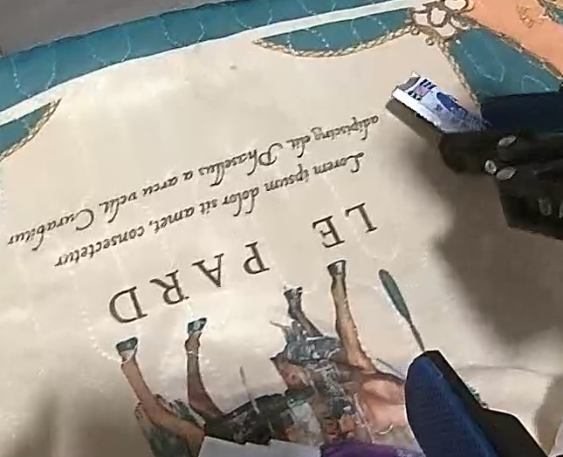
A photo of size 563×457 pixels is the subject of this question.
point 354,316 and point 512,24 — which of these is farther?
point 512,24

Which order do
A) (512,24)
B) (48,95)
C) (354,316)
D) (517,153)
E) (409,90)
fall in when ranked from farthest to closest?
(512,24)
(409,90)
(48,95)
(354,316)
(517,153)

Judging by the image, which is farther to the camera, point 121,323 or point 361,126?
point 361,126

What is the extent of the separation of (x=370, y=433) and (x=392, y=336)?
0.04 metres

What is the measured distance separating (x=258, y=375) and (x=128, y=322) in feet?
0.17

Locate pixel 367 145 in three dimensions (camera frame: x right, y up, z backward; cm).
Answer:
(3.9, 3.7, -23.8)

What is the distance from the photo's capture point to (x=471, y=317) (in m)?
0.21

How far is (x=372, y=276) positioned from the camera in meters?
0.21

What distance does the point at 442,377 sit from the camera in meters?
0.10

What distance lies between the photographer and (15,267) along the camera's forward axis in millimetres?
191

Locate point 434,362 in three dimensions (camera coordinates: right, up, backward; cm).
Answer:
(3.3, -2.8, -10.9)

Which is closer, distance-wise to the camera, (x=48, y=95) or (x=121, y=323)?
(x=121, y=323)

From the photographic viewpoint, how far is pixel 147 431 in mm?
171

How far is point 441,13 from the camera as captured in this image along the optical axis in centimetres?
28.4

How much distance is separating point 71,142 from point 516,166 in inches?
7.02

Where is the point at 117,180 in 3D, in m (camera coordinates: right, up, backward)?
(-0.067, 0.020, -0.213)

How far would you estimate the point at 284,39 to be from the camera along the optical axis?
25.7 cm

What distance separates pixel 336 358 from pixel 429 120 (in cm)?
11.7

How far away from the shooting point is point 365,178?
23.0cm

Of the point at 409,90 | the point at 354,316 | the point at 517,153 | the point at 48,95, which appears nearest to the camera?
the point at 517,153

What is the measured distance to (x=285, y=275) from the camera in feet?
0.68

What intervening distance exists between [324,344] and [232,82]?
0.13 meters

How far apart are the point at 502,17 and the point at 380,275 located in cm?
19.2
